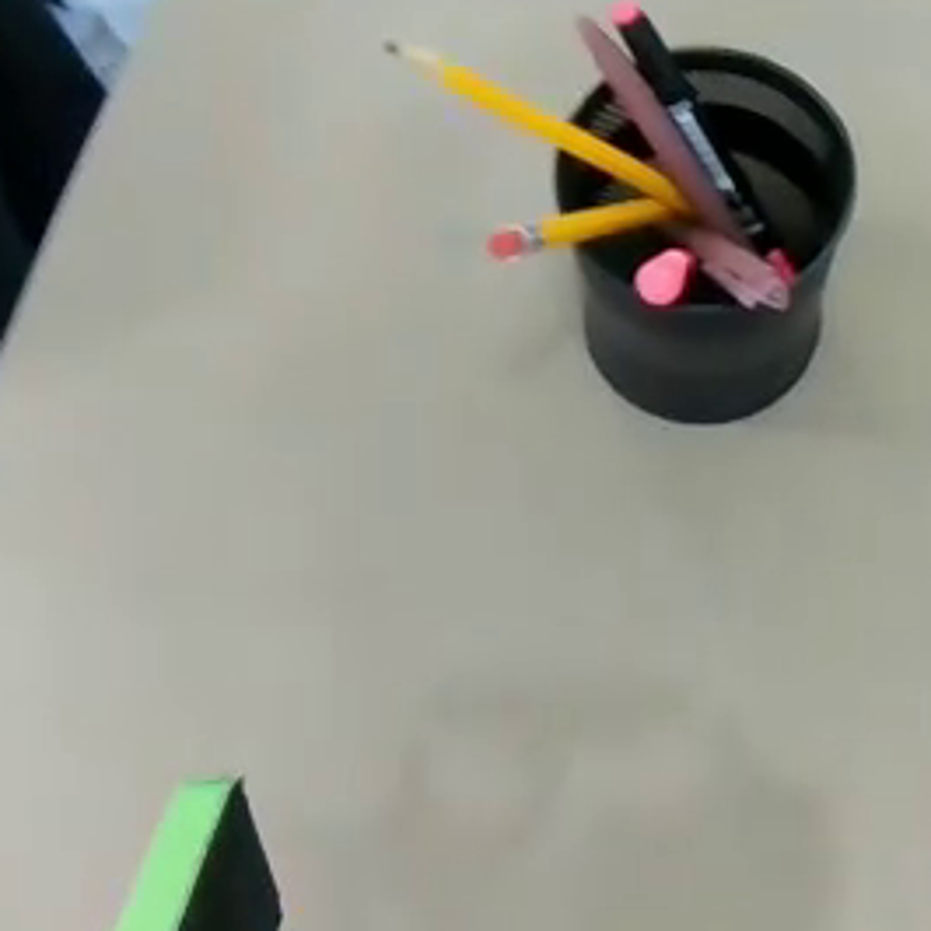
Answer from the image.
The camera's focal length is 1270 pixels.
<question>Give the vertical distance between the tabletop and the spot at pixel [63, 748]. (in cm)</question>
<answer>It's 0.0 cm up.</answer>
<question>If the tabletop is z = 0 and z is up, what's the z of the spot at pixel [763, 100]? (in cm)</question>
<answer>Its height is 8.7 cm.</answer>
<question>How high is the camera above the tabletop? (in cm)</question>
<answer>The camera is at 40.6 cm.</answer>
